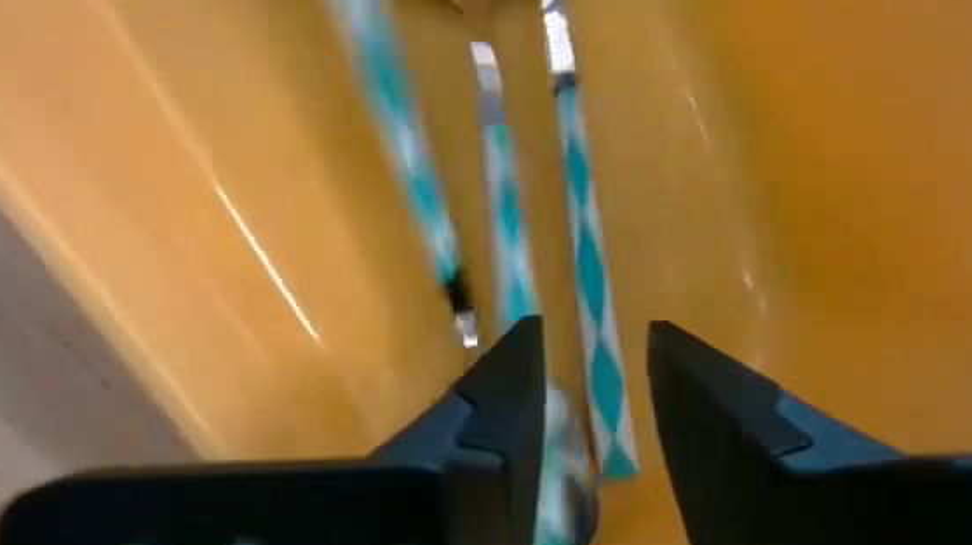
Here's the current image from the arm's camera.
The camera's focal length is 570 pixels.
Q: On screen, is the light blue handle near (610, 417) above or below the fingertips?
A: below
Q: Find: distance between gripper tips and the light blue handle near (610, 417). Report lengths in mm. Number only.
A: 42
